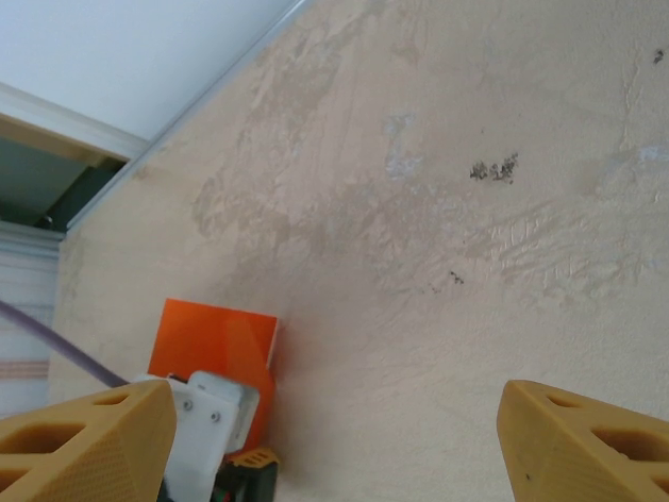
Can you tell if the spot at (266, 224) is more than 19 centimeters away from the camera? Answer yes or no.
yes
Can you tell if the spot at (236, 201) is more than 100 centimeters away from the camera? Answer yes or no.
no
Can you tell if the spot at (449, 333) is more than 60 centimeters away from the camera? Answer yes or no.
no
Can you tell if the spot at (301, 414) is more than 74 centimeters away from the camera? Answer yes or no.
no
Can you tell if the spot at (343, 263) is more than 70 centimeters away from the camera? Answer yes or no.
no
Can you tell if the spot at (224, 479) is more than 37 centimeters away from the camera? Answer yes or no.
no
